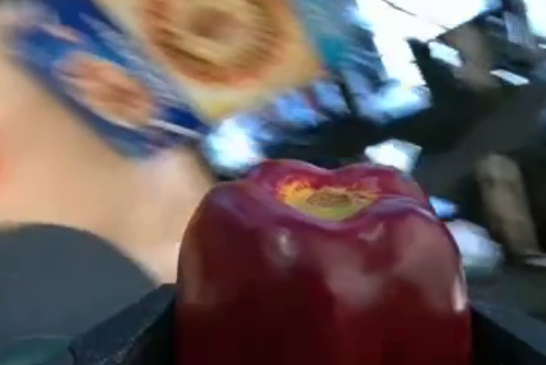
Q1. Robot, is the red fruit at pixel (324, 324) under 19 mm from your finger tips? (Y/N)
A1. N

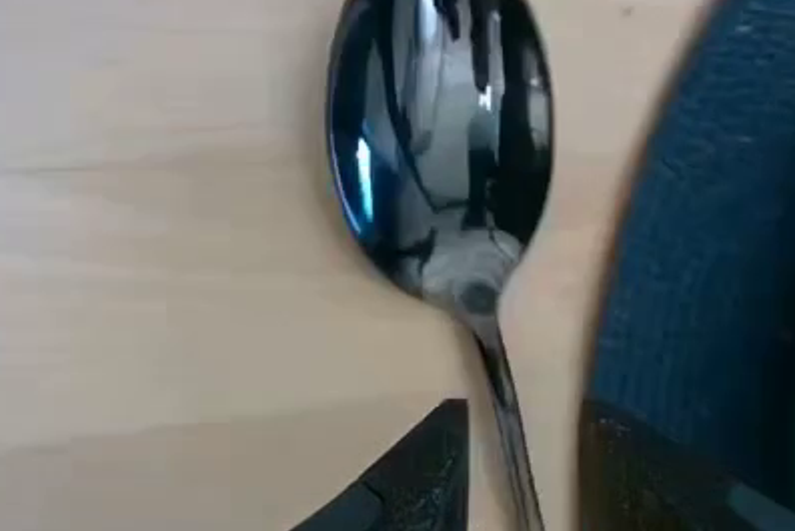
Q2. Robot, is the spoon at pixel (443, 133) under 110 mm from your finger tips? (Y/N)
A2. Y

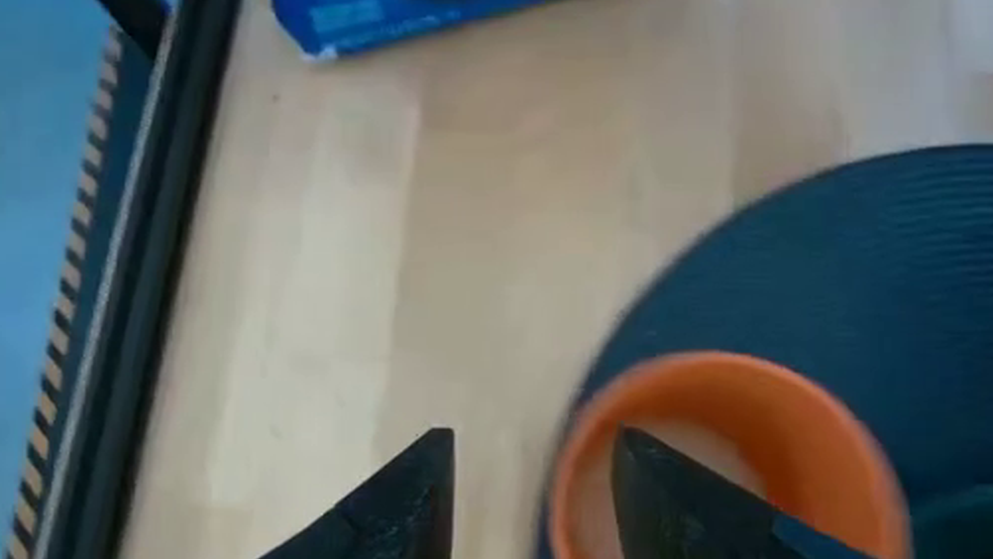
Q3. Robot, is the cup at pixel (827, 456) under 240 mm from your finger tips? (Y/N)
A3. Y

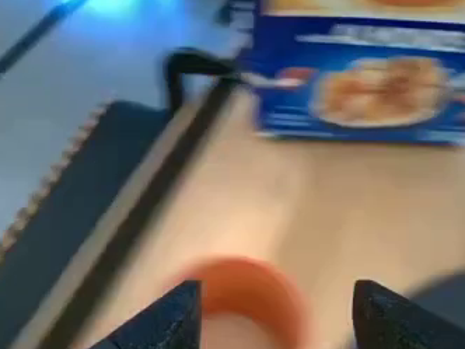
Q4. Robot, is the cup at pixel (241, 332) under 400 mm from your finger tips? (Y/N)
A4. Y

